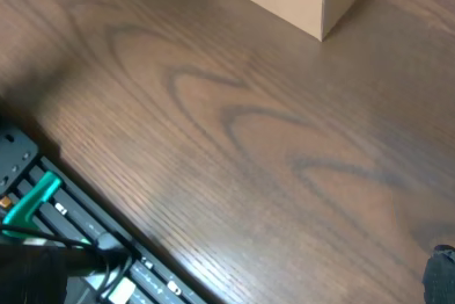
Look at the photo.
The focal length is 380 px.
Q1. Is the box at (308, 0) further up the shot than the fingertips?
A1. Yes.

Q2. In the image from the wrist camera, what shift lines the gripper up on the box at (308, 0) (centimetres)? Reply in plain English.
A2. To face the box head-on, the hand should translate 6.9 centimetres right and 3.9 centimetres up.

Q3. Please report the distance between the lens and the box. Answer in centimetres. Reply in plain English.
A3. The box sits 39.0 centimetres from the camera.

